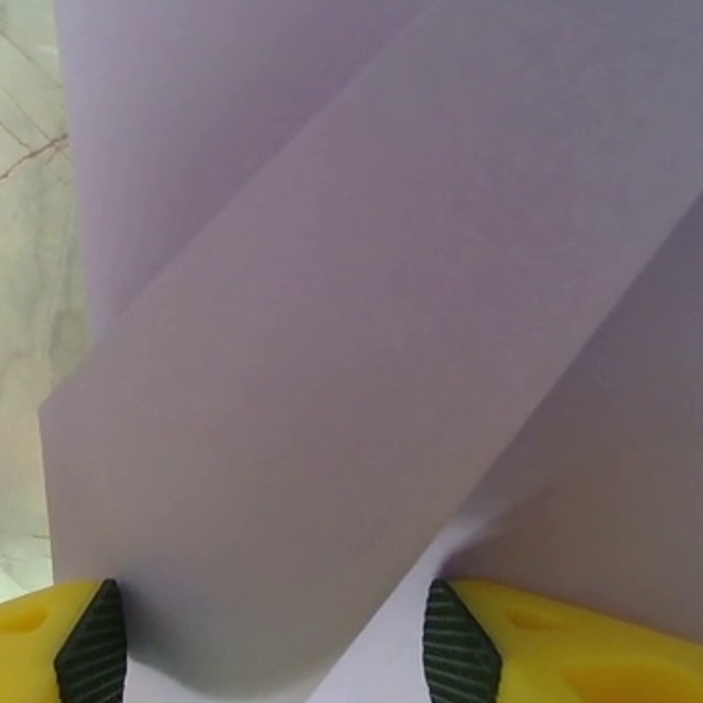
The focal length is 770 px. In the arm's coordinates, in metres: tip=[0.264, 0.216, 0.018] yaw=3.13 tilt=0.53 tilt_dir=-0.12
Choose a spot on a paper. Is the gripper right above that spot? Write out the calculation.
Paper: at (280, 418)
Where the gripper would land: (306, 579)
Offset right in the picture ≈ -0.002 m
Offset up in the picture ≈ 0.023 m
Picture right, in the arm's axes = (cos(yaw), sin(yaw)) = (cos(3.13), sin(3.13)) = (-1.000, 0.012)
Picture up, in the arm's axes = (-sin(yaw), cos(yaw)) = (-0.012, -1.000)
Move = offset right × picture right + offset up × picture up = -0.002 × (-1.000, 0.012) + 0.023 × (-0.012, -1.000) = (0.002, -0.023) m
Goal = tip + move = (0.264, 0.216) + (0.002, -0.023) = (0.266, 0.193) m
Length of the move = √(0.002² + (-0.023)²) = 0.023 m
Lined up (within 0.02 m)? 0.023 ≥ 0.02, so no
